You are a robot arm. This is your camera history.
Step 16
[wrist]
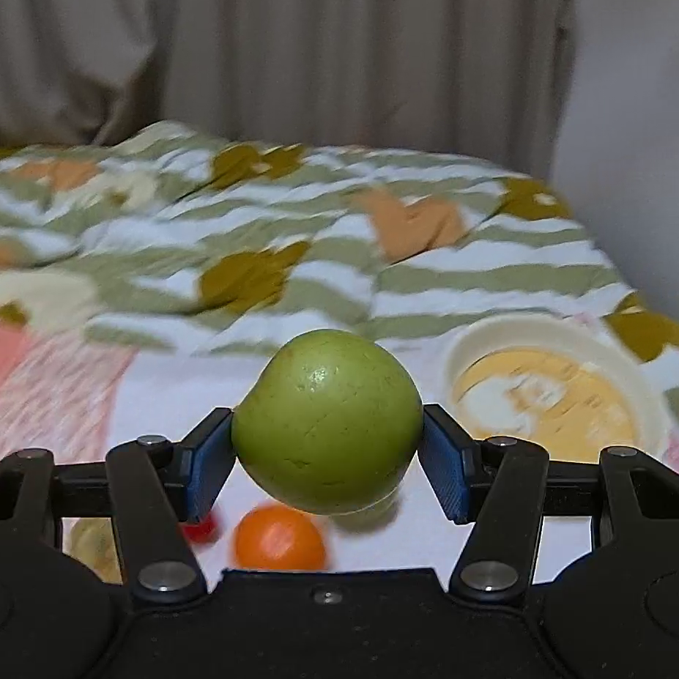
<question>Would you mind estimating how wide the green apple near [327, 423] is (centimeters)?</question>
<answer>Probably around 4.4 centimetres.</answer>
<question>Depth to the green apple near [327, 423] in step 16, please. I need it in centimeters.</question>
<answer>Somewhere near 12.5 centimetres.</answer>
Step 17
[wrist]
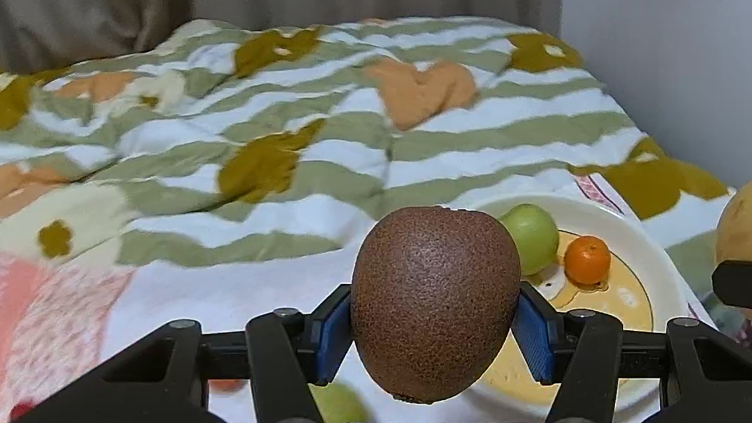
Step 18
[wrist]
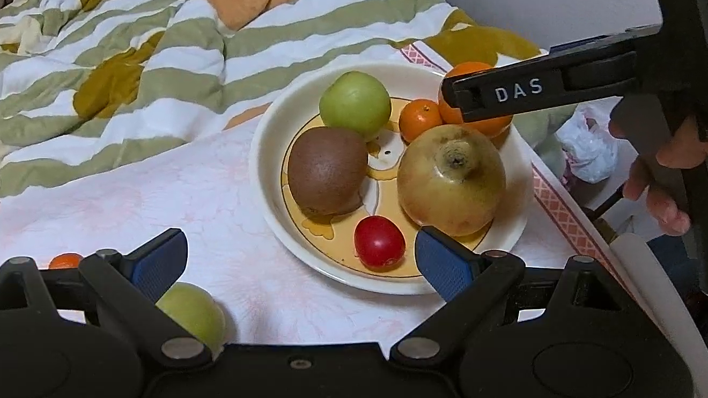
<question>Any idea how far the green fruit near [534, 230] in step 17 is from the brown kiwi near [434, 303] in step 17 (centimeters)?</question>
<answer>Around 23.0 centimetres.</answer>
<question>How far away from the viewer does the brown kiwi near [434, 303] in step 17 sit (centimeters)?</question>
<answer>The brown kiwi near [434, 303] in step 17 sits about 12.3 centimetres away.</answer>
